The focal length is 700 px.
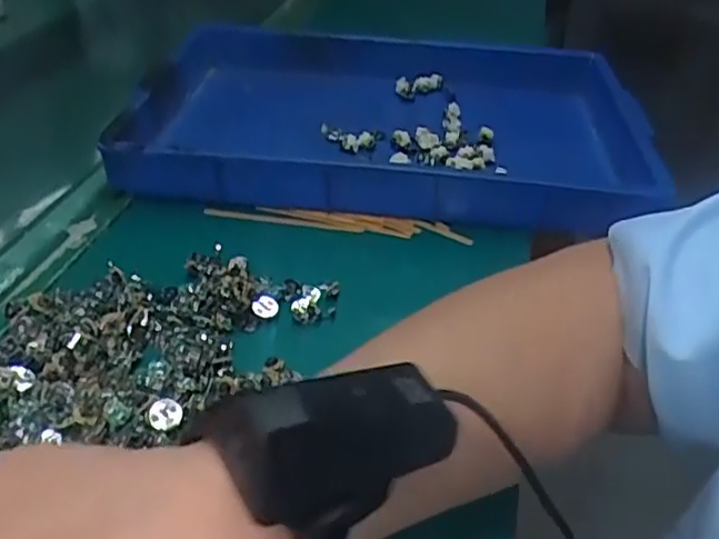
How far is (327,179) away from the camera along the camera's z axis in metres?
0.51

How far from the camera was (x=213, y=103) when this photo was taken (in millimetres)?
661

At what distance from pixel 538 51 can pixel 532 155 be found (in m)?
0.16

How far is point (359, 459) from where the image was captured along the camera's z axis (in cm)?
19.2

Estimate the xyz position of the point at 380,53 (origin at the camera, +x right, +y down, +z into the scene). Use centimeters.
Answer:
(2.2, -22.1, 72.1)

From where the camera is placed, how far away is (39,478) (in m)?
0.22

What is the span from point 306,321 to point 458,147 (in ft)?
0.79

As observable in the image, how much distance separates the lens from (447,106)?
65.0 centimetres

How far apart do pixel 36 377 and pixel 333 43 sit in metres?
0.48

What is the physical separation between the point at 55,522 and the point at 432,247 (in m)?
0.35

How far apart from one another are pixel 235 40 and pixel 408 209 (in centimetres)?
31.8

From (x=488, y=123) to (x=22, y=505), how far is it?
49.4 centimetres

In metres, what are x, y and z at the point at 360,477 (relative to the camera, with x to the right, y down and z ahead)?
(0.000, 0.058, 0.195)

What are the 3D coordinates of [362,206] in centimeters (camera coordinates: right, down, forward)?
(0.3, -4.7, 52.1)

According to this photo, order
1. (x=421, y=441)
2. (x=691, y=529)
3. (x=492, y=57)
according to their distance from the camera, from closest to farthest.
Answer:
(x=421, y=441) < (x=691, y=529) < (x=492, y=57)

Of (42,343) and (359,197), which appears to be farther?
(359,197)

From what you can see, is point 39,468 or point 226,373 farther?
point 226,373

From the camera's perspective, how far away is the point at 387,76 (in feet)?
2.41

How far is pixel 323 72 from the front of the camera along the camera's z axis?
2.425 ft

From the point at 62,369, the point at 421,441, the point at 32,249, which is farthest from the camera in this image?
the point at 32,249

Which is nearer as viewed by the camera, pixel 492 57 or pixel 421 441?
pixel 421 441

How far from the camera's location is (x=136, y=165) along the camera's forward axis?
511mm

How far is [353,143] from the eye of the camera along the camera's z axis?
0.59 metres
